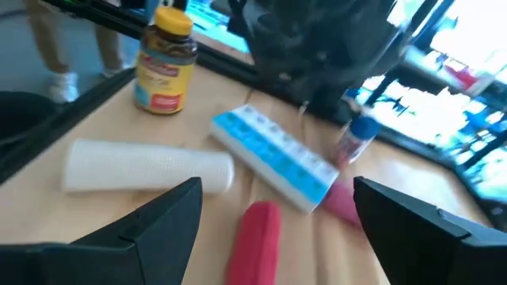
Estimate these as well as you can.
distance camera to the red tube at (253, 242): 24 cm.
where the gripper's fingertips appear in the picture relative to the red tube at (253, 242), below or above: Above.
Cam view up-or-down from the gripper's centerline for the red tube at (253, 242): Down.
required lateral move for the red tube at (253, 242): Left.
